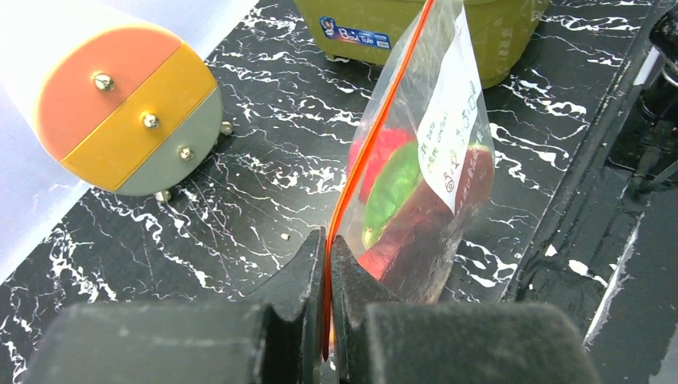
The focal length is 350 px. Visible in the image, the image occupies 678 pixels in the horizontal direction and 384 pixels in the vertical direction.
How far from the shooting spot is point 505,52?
434 mm

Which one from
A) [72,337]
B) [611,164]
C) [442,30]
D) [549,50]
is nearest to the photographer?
[72,337]

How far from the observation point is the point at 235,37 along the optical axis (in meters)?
0.743

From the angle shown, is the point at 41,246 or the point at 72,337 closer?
the point at 72,337

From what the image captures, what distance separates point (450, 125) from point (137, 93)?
1.331ft

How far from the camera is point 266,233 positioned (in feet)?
1.612

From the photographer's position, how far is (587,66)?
0.459 metres

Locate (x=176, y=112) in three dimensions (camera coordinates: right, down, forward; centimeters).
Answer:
(-22.5, -11.9, 49.5)

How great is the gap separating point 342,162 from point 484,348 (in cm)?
48.0

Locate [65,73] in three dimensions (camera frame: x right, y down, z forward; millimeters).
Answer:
(-301, -137, 383)

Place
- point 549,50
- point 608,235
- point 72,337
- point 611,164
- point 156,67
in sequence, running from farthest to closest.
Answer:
point 549,50 > point 156,67 > point 611,164 > point 608,235 > point 72,337

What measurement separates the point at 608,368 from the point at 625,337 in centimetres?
3.4

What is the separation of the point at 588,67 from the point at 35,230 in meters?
0.941

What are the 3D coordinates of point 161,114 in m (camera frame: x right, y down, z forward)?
(-0.240, -0.113, 0.481)

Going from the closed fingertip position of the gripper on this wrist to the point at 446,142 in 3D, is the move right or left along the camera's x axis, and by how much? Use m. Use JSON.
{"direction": "right", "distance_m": 0.077}

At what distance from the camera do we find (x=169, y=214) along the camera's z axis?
56.3 cm

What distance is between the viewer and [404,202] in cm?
21.8

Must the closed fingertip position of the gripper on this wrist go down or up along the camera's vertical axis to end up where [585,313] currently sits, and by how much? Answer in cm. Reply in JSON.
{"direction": "down", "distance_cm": 9.8}

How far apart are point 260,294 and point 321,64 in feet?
1.947

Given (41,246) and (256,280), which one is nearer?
(256,280)

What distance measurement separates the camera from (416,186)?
22.1 centimetres

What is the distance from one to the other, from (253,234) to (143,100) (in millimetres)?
231

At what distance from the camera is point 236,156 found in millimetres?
579

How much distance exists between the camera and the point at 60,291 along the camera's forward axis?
1.830ft

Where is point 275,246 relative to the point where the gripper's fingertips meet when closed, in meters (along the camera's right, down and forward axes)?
(-0.077, 0.051, 0.328)

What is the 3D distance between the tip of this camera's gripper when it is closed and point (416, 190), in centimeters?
9.4

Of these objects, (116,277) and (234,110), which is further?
(234,110)
